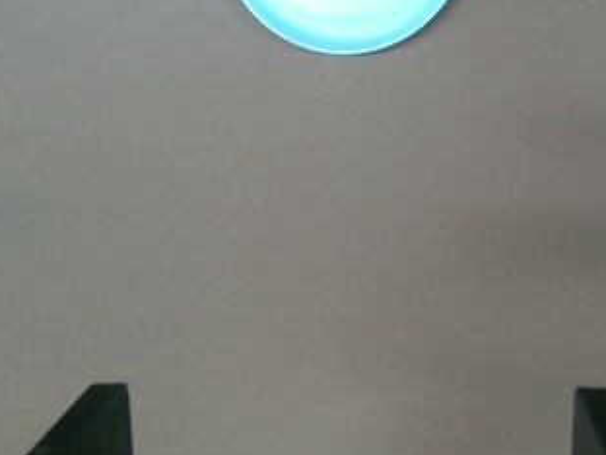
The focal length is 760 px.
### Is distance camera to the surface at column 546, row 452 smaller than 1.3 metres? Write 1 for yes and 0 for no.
1

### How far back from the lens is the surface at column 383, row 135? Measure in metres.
The surface at column 383, row 135 sits about 0.58 metres away.

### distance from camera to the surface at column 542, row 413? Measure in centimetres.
62 centimetres.

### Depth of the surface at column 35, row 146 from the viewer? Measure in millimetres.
The surface at column 35, row 146 sits about 633 millimetres away.

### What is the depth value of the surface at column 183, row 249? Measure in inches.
I'd say 25 inches.

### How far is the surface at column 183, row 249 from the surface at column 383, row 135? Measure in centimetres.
I'd say 19 centimetres.

